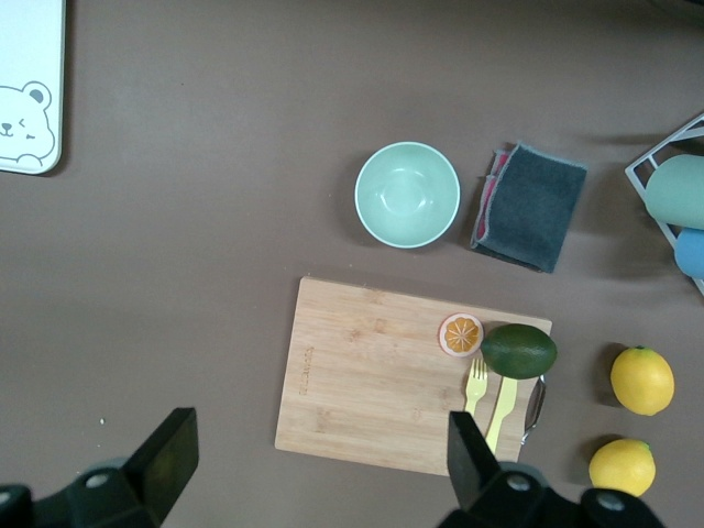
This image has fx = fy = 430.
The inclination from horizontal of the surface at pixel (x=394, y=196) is 5 deg.
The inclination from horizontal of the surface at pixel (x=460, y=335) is 1 deg.
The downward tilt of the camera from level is 82 deg.
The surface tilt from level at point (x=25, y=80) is 0 deg.
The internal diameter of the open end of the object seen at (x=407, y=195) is 111 millimeters.
